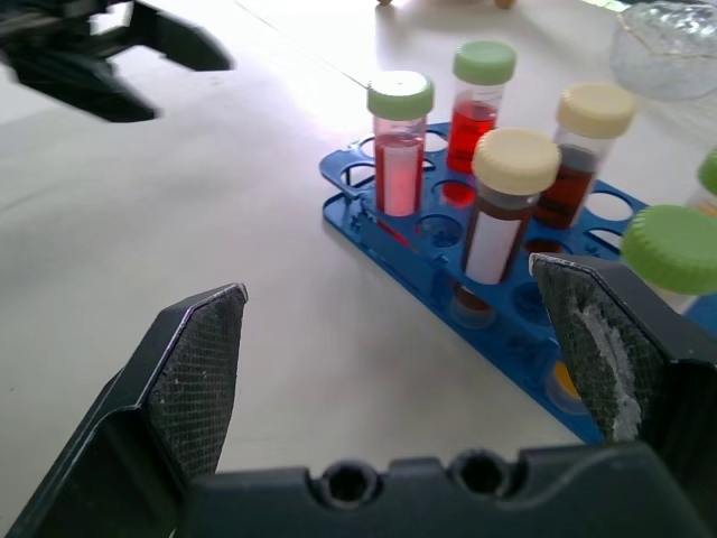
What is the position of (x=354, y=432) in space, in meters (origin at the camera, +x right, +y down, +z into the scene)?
(0.001, 0.084, 0.229)

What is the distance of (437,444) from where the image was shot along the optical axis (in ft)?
0.737

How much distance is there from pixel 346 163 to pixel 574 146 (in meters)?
0.144

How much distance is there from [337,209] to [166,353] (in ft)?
0.907

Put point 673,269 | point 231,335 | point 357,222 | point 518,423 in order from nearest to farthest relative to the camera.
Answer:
point 231,335, point 673,269, point 518,423, point 357,222

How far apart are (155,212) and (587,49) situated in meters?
0.523

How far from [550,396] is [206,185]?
11.45 inches

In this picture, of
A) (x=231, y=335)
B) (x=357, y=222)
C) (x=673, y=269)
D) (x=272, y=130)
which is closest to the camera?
(x=231, y=335)

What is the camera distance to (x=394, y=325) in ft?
0.901

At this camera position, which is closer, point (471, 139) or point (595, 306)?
point (595, 306)

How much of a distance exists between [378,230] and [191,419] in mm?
217

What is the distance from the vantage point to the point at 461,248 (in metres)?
0.242

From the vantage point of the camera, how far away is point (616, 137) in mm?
206

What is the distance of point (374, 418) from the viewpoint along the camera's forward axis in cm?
23.4

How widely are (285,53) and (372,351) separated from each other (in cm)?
41.8

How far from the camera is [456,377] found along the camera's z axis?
0.251 metres

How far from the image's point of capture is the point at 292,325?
10.71 inches

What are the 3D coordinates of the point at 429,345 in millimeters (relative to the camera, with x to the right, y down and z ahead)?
(46, 46, 265)

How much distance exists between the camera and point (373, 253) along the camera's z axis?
30.5 centimetres

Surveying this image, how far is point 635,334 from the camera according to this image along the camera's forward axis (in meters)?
0.064

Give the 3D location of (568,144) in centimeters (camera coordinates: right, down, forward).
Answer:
(10.6, -6.2, 21.7)

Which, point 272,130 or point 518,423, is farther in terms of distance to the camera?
point 272,130

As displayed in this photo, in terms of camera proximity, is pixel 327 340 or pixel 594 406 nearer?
pixel 594 406
